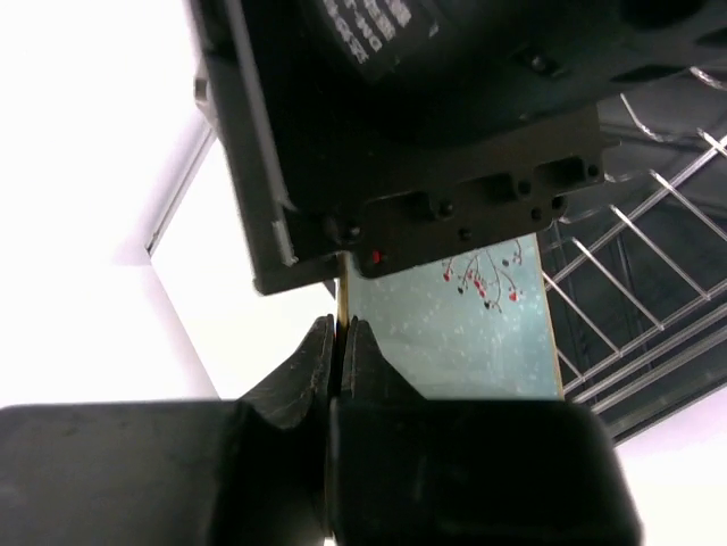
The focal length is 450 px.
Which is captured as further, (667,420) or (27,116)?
(27,116)

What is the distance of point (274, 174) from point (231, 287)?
1.834 ft

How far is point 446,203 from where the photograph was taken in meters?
0.10

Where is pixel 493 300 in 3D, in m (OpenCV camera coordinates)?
(0.063, 0.014, 0.221)

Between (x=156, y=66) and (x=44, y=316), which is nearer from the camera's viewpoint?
(x=156, y=66)

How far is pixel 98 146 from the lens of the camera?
60.3 centimetres

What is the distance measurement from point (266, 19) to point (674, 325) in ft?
1.00

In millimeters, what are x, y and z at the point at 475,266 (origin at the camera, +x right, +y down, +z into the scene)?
(54, -3, 223)

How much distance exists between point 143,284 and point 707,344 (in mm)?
817

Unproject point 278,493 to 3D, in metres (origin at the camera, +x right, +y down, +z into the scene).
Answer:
(-0.011, 0.026, 0.053)

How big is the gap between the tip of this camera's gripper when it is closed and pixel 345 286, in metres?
0.01

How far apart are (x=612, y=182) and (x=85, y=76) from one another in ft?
1.89

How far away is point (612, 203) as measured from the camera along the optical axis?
0.954 ft

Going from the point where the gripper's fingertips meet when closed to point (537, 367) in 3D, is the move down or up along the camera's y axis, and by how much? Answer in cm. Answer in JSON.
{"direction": "down", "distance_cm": 2.8}

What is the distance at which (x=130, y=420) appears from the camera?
3.3cm

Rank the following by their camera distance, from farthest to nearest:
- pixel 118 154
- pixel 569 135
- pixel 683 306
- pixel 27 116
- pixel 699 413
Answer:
pixel 118 154
pixel 27 116
pixel 699 413
pixel 683 306
pixel 569 135

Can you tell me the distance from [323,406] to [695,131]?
11.61 inches

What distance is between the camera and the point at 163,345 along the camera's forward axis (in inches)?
29.93

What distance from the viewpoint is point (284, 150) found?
3.15 inches

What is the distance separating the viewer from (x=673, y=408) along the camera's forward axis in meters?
0.29

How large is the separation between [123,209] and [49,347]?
23.3 cm

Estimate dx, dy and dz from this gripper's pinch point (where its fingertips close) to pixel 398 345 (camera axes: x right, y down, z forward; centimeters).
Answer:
(1.9, 1.0, 2.8)

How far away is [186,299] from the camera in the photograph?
67.9 centimetres

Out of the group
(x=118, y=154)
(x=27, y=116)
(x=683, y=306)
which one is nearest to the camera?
(x=683, y=306)

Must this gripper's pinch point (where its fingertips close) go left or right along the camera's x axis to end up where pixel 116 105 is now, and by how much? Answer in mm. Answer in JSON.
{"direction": "left", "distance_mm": 319}

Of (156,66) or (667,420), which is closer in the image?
(667,420)

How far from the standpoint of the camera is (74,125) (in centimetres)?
56.2
